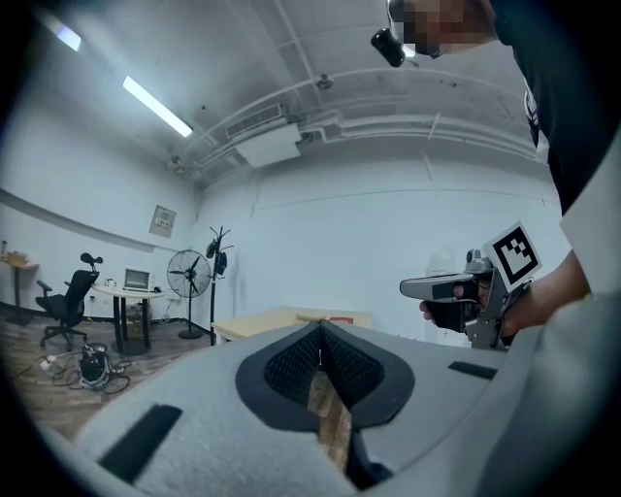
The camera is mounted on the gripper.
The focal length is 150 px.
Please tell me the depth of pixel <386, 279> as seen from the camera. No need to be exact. Around 55 in.
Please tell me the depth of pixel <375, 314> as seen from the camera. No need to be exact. Around 53 in.
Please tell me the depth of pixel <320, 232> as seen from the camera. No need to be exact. Around 68 in.
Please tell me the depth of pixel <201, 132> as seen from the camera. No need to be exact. Around 60 in.
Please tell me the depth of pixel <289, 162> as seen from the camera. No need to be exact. Around 86 in.
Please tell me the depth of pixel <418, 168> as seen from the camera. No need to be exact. Around 60 in.
